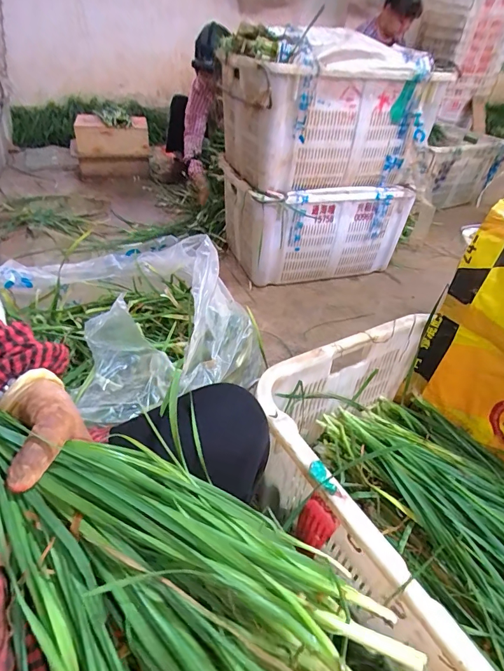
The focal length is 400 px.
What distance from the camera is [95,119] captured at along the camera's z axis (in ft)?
7.681

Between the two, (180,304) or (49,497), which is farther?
(180,304)

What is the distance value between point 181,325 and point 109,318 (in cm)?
13.8

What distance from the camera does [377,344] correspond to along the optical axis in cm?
78.9

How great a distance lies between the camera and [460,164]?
7.906 ft

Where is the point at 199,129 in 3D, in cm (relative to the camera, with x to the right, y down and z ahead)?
(-27.6, -108.7, 211.6)

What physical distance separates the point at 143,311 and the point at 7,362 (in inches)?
18.35

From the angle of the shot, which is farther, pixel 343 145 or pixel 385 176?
pixel 385 176

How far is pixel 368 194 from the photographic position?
1.462 metres

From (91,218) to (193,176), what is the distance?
58.1cm

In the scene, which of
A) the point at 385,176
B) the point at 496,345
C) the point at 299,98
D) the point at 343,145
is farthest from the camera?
the point at 385,176

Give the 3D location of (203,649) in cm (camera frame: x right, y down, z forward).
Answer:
(-3.1, 20.4, 26.1)

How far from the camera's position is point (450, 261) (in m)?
1.977

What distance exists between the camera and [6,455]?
1.029 feet

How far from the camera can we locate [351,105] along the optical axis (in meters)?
1.228

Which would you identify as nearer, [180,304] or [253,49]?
[180,304]

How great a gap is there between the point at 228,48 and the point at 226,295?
106.6 cm

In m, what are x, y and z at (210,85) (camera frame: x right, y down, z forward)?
(-0.207, -1.261, 2.023)

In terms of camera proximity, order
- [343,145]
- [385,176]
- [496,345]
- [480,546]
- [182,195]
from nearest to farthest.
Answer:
[480,546] < [496,345] < [343,145] < [385,176] < [182,195]

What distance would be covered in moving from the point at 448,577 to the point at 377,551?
8.75 inches

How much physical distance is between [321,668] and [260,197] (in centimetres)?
126.9

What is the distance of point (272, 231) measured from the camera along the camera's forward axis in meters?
1.428

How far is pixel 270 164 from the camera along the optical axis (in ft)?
4.285
